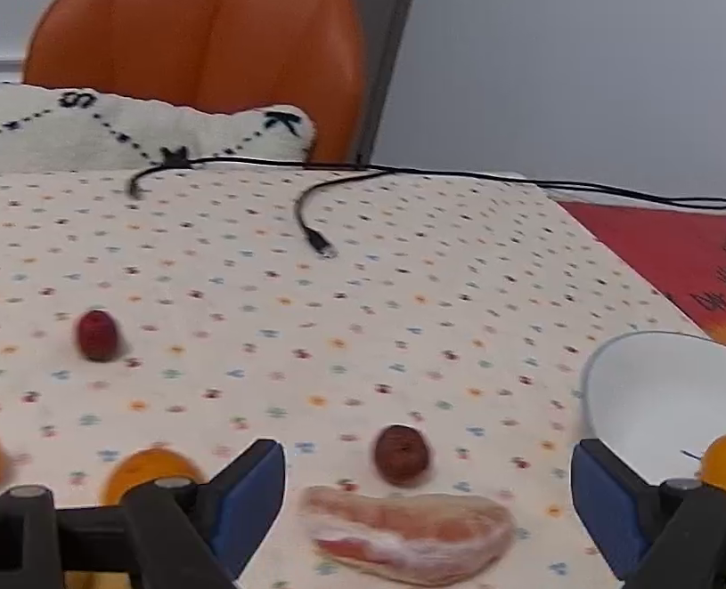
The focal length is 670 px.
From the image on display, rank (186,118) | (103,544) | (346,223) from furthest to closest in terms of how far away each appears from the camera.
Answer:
(186,118), (346,223), (103,544)

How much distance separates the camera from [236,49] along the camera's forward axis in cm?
88.1

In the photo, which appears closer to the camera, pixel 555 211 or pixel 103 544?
pixel 103 544

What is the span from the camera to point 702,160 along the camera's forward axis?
982 mm

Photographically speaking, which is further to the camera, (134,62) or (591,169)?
(591,169)

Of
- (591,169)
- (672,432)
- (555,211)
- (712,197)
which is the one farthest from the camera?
(591,169)

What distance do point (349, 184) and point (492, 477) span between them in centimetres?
33.3

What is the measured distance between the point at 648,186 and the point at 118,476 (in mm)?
1084

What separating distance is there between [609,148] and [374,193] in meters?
0.772

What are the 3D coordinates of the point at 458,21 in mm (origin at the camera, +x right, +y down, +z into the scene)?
(231, -695, 1573)

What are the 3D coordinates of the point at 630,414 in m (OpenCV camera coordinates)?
(0.147, 0.067, 0.342)

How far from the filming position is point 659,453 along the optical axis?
331 mm

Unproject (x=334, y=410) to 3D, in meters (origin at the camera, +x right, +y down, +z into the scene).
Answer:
(-0.014, 0.057, 0.323)

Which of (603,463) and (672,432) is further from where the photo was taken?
(672,432)

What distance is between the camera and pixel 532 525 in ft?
0.918

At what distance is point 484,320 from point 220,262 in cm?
17.3

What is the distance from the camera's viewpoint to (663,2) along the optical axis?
3.334 ft

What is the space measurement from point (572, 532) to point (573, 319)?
0.663 ft

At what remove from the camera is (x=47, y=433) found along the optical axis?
266 millimetres

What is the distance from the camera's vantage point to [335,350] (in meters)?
0.363

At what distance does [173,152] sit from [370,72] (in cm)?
117.1

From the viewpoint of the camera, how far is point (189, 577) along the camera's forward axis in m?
0.074

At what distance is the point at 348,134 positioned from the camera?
0.850 m
